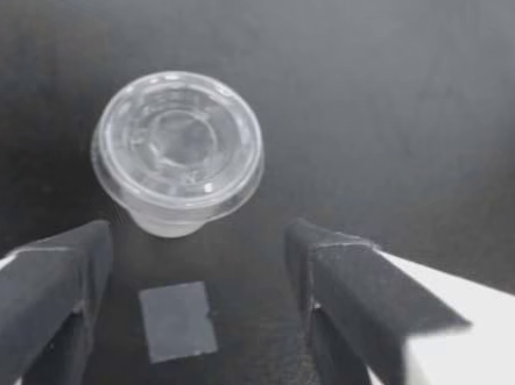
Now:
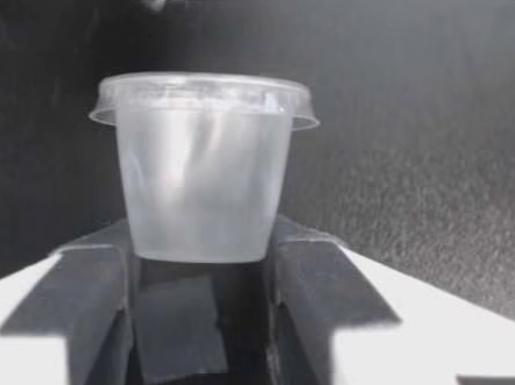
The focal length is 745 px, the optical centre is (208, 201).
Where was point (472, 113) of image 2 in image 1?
[399, 166]
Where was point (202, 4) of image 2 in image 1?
hidden
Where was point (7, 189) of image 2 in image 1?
[46, 216]
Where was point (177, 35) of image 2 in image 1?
hidden
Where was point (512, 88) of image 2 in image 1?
[428, 149]
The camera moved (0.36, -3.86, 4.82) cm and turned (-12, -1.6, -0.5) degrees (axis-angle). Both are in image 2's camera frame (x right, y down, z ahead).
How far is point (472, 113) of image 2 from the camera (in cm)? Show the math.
In image 1: (399, 166)
Lens distortion: small
Without the rotation = (399, 166) rotated by (12, 1.6, 0.5) degrees = (429, 7)
Parallax in y = 7 - 113 = -106 px
Pixels from centre = 7 - 201 = -194 px
Depth = (focal length * move down - pixels from centre * move ahead) / parallax = (745 * (-3.86) - (-194) * 4.82) / (-106) = (-2875.7 - (-935.08)) / (-106) = -1940.62 / (-106) = 18.3 cm
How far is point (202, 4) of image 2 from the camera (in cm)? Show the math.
In image 1: hidden, so can't triangulate
Depth by eye ≈ 18.2 cm
